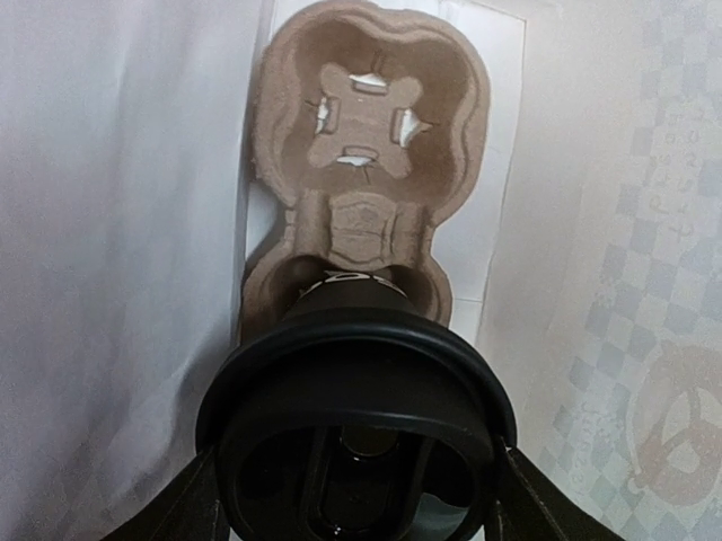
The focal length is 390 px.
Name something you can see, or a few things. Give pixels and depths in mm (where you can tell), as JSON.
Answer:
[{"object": "pulp carrier", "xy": [367, 135]}, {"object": "lidded coffee cup", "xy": [361, 383], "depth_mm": 77}]

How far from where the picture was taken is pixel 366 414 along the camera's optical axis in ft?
0.231

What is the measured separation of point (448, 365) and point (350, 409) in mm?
30

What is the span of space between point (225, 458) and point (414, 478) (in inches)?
1.70

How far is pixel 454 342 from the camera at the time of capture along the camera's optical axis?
0.087 meters

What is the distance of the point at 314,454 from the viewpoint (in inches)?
3.15

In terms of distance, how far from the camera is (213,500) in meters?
0.076

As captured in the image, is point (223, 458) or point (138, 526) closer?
point (138, 526)

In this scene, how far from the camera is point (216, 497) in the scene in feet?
0.254

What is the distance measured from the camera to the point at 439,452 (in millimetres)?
81

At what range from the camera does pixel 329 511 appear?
8.4 cm

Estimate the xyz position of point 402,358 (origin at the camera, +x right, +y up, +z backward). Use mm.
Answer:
(11, -20, -86)

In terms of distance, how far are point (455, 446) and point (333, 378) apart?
3.0cm

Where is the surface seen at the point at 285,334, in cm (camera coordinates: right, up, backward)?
(-1.5, -1.5, -8.5)

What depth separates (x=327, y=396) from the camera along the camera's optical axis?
74mm

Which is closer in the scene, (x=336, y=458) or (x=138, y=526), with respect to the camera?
(x=138, y=526)

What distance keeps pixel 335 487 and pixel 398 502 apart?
16 mm
